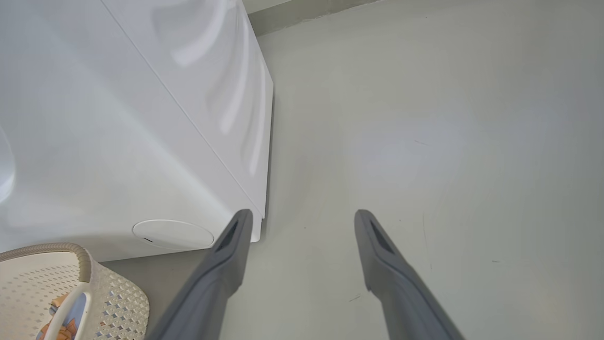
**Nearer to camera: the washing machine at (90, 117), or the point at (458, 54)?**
the washing machine at (90, 117)

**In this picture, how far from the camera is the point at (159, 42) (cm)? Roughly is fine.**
22 cm

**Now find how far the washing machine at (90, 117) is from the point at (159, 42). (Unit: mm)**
89 mm

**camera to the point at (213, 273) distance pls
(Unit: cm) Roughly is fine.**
7 cm

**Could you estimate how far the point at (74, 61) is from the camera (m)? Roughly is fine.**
0.15 m

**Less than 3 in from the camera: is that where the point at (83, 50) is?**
no

